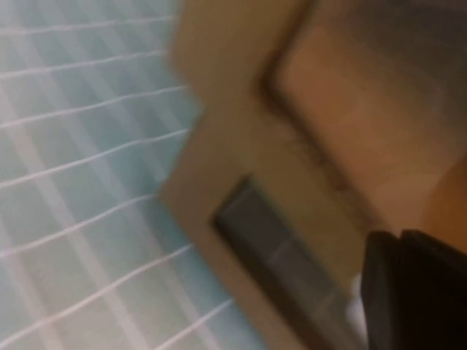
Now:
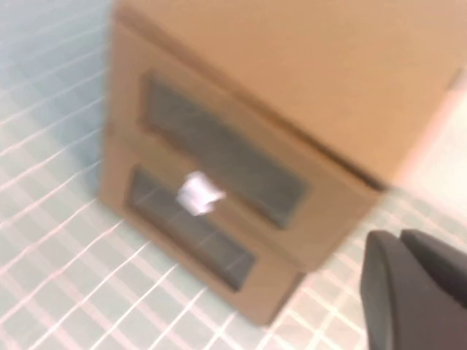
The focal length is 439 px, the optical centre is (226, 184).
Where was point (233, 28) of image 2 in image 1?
out of view
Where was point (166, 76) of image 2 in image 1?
out of view
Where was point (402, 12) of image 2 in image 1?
out of view
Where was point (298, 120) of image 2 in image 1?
out of view
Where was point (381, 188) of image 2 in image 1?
out of view
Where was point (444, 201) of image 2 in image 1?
out of view
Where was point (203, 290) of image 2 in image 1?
out of view
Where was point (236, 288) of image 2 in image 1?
out of view
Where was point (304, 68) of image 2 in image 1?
out of view
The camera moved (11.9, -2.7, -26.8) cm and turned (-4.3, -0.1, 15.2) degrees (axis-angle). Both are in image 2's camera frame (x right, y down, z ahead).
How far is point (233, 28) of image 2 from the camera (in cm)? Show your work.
In image 1: out of view, so can't triangulate
Estimated depth ≈ 39.6 cm
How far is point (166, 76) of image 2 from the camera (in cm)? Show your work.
In image 1: out of view, so can't triangulate
Estimated depth ≈ 39.3 cm
